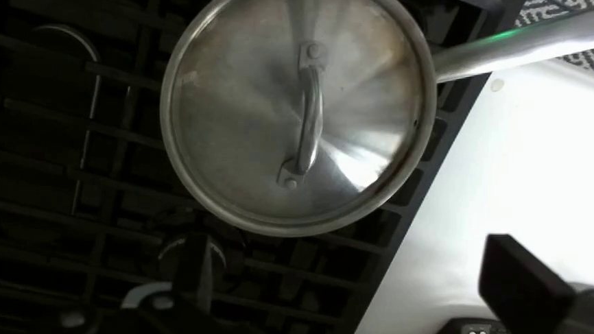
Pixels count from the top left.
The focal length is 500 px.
range to the point at [443, 104]: 19.2 inches.
farther from lens, the point at [7, 206] or the point at [540, 128]: The point at [540, 128].
which nearer the point at [445, 313] vs the point at [105, 151]: The point at [105, 151].
depth reading for the point at [46, 120]: 17.3 inches.
spatial distance the point at [443, 104] to the point at [46, 120]: 14.4 inches.
